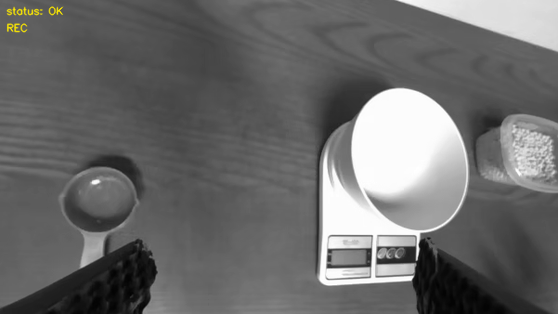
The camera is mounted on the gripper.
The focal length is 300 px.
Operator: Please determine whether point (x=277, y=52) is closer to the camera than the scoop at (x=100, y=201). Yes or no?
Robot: no
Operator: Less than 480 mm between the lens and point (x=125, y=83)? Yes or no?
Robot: yes
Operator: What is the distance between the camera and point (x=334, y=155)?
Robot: Point (x=334, y=155) sits about 377 mm away.
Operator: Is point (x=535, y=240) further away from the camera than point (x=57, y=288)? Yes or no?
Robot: yes
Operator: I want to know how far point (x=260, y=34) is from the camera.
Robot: About 422 mm.
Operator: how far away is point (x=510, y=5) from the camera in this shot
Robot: Its depth is about 541 mm.
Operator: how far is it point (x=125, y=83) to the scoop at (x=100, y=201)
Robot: 136 mm or so.
